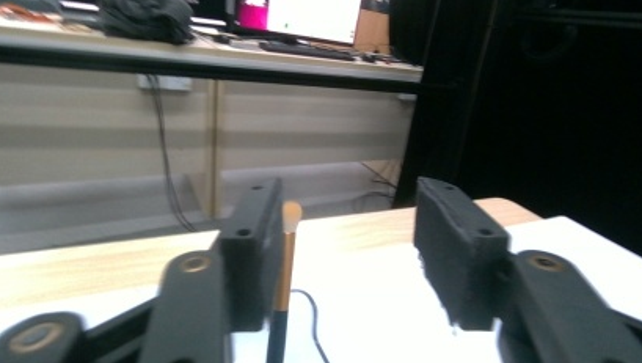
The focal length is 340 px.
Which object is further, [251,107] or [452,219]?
[251,107]

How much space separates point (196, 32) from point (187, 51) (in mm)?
374

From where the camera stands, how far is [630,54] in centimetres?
102.9

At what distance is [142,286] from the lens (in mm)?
296

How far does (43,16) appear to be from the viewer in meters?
1.220

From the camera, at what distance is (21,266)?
299 mm

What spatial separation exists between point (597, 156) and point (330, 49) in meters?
1.195

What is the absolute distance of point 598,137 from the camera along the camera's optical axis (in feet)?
3.636

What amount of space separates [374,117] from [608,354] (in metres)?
1.763

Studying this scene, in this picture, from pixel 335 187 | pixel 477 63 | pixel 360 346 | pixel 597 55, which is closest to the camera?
pixel 360 346

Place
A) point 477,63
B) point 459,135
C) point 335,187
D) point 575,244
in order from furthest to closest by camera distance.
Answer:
1. point 335,187
2. point 459,135
3. point 477,63
4. point 575,244

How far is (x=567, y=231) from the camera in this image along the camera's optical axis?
1.635ft

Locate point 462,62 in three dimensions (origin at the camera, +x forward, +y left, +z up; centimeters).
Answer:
(131.0, -54.2, 45.9)

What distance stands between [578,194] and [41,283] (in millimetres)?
1436

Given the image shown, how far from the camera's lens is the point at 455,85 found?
4.409 ft

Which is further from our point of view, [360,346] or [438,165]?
[438,165]

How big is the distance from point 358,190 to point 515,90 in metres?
1.011

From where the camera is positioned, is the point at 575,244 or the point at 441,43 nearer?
the point at 575,244

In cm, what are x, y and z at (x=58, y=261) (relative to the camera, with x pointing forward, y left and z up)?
(31.1, 24.4, -7.4)

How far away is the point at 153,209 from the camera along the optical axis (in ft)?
4.899

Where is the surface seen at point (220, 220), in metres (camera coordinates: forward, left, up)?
(1.534, 0.455, -0.177)

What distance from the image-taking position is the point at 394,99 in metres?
1.769

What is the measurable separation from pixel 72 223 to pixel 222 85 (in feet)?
2.640
